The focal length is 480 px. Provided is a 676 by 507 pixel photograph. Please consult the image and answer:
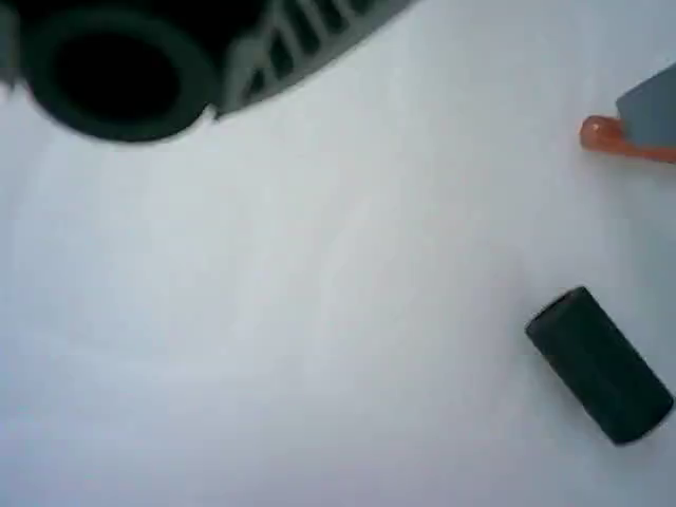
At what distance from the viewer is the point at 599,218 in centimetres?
24.1

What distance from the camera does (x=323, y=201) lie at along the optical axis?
0.25m

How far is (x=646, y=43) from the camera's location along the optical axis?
0.752 ft

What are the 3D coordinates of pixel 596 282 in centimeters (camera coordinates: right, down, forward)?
(13.5, 1.9, 24.6)

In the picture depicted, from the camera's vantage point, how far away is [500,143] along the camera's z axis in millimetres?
239

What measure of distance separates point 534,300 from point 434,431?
90 millimetres

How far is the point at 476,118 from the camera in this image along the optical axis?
23.8cm

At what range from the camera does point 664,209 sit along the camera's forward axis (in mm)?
239

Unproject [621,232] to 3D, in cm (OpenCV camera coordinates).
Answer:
(14.5, -0.7, 24.2)

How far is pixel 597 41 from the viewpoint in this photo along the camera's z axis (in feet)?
0.76

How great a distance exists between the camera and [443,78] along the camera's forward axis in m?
0.23

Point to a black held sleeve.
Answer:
[107,126]

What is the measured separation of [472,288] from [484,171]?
6.0cm

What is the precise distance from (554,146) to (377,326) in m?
0.13

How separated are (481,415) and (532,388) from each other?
0.03m
